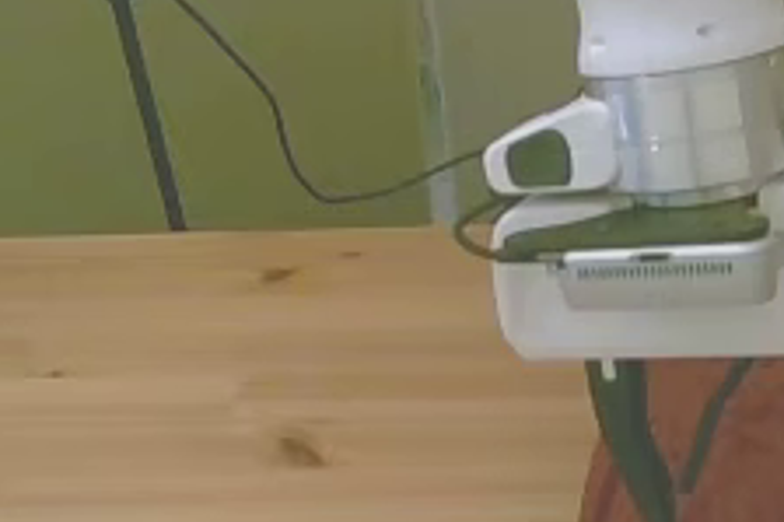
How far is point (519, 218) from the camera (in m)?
0.584
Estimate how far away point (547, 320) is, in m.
0.604
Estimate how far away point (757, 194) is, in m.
0.546
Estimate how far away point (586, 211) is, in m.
0.566
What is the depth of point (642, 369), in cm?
61.2
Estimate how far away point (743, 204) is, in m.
0.546
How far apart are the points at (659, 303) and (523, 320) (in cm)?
6.6
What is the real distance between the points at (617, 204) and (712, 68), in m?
0.078
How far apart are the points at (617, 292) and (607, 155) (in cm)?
7.0
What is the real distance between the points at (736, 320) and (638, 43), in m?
0.124
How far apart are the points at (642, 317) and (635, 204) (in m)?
0.050
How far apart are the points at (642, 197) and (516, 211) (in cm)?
5.5
